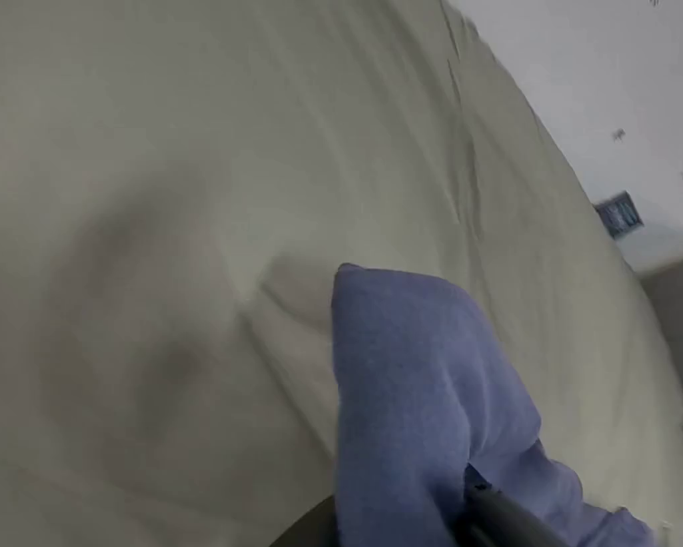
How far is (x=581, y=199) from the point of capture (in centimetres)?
88.2

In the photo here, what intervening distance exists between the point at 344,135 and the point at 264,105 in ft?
0.198

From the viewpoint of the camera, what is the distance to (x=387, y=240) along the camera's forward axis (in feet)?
0.742

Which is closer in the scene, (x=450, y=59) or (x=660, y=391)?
(x=450, y=59)

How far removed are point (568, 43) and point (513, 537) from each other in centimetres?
112.0

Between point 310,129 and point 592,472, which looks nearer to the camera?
point 310,129

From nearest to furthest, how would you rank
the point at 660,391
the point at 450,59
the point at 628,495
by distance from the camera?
the point at 628,495 < the point at 450,59 < the point at 660,391

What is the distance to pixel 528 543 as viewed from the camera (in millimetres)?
55

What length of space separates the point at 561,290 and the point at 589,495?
0.249 meters

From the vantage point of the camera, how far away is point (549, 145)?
85.6 centimetres

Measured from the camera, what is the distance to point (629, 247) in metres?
1.147

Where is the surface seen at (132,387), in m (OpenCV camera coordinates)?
(-0.072, 0.036, 0.114)

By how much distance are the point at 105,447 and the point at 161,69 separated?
16.7 centimetres

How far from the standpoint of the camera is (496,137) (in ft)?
1.565

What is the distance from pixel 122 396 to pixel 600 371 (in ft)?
1.708

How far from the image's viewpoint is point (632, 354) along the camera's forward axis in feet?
1.919

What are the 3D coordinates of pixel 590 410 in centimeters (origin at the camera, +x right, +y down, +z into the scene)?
(27.6, 15.6, 34.4)

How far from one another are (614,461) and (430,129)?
1.468 ft

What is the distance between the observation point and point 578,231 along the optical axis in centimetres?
63.3

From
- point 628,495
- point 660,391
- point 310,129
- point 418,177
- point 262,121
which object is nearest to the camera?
point 262,121

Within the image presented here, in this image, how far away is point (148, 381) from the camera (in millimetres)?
118

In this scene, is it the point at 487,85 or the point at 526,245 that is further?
the point at 487,85

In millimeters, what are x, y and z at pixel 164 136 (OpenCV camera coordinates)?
(-81, -61, 154)
